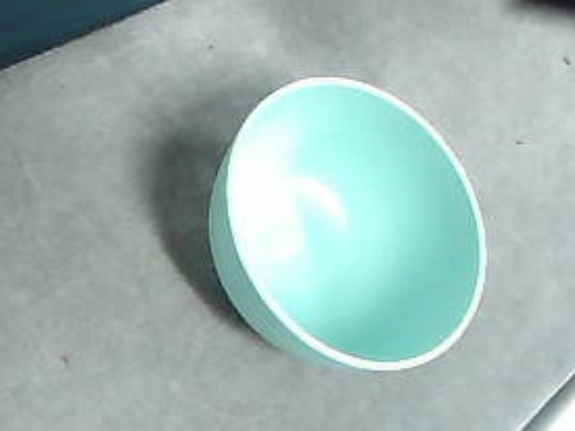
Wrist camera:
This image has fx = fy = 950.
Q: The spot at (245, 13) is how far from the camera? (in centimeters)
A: about 45.1 centimeters
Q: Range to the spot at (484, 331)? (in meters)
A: about 0.457 meters
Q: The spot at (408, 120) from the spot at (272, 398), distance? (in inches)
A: about 5.1 inches
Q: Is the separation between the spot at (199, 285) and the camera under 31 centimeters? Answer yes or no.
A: no
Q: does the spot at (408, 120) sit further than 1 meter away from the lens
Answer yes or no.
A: no
